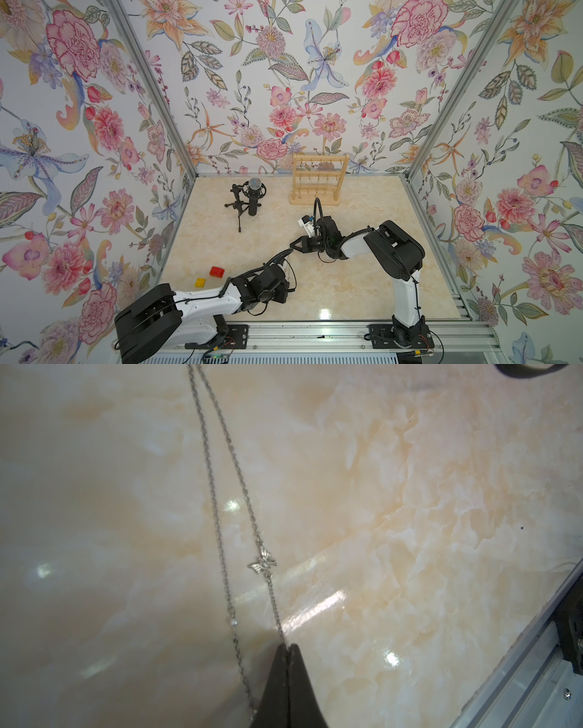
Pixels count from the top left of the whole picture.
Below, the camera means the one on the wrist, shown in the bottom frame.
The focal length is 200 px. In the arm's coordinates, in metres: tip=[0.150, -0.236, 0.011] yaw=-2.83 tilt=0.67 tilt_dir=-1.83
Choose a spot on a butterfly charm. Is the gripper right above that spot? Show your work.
Butterfly charm: at (262, 562)
Where the gripper would land: (285, 652)
Error right in the image ≈ -0.012 m
Error up in the image ≈ 0.041 m
Image right, in the arm's axes = (cos(yaw), sin(yaw)) = (cos(-2.83), sin(-2.83)) = (-0.952, -0.307)
Image up, in the arm's axes = (-sin(yaw), cos(yaw)) = (0.307, -0.952)
Move = error right * image right + error up * image up = -0.012 * (-0.952, -0.307) + 0.041 * (0.307, -0.952) = (0.024, -0.035) m
Target = tip + move = (0.150, -0.236) + (0.024, -0.035) = (0.174, -0.271) m
Distance to move = sqrt(0.024^2 + (-0.035)^2) = 0.042 m
Lined up (within 0.02 m)? 0.042 >= 0.02, so no
